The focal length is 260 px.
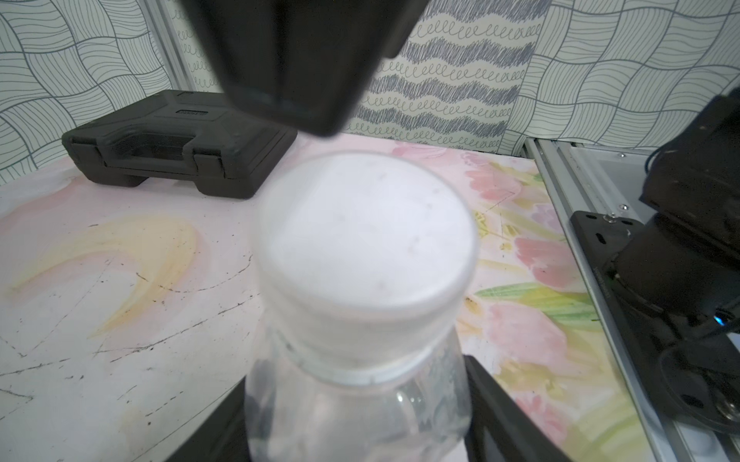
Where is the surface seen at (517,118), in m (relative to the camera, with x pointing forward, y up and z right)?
(0.458, 0.176, 0.269)

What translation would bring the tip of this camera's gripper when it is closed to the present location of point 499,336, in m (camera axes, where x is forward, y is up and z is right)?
(0.113, -0.034, 0.108)

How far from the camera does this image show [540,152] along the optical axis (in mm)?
437

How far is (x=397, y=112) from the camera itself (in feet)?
1.674

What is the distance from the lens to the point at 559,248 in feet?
0.918

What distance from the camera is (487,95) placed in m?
0.450

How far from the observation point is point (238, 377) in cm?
18.4

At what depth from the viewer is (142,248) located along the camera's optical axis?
271mm

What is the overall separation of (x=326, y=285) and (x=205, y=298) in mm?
240

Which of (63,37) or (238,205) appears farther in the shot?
(63,37)

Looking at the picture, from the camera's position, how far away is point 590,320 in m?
0.220

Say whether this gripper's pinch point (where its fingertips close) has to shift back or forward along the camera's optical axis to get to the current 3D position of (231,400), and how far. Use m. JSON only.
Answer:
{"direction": "back", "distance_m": 0.023}

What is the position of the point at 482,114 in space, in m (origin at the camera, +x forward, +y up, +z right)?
(0.470, 0.187, 0.212)

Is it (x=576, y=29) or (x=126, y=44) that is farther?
(x=126, y=44)

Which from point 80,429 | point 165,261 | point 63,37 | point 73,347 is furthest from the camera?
point 63,37

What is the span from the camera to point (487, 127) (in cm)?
48.1

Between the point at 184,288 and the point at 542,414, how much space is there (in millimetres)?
296

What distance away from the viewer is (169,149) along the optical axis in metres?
0.342

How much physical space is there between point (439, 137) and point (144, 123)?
1.550 ft

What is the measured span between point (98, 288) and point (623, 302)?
457mm

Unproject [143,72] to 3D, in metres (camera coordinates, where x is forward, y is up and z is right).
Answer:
(0.522, 0.286, -0.447)

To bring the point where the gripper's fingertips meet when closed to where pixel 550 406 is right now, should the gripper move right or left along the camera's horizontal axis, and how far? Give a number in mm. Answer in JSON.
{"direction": "right", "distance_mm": 125}

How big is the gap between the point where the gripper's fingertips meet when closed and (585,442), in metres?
0.171

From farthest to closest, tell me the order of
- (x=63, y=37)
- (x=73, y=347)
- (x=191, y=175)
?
(x=63, y=37)
(x=191, y=175)
(x=73, y=347)

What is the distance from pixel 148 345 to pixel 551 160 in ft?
1.786

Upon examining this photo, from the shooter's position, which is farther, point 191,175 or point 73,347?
point 191,175

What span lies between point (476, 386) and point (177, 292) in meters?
0.256
